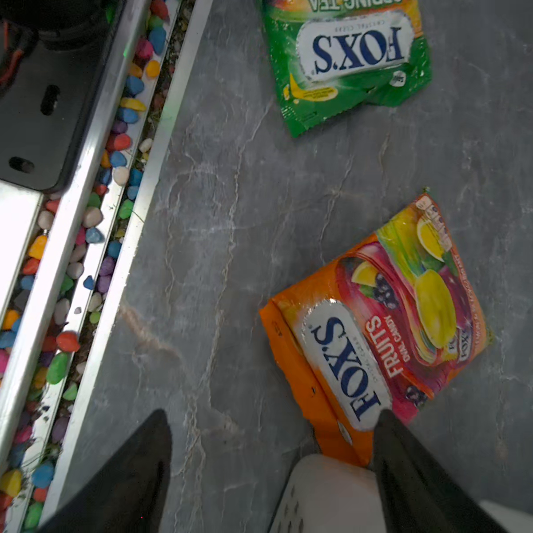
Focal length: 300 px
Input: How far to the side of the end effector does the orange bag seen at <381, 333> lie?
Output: Best guess: 74 millimeters to the right.
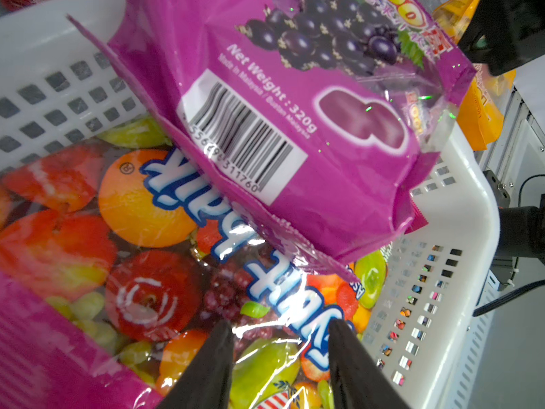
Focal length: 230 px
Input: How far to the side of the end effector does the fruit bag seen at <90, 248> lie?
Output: Best guess: 83 millimeters to the left.
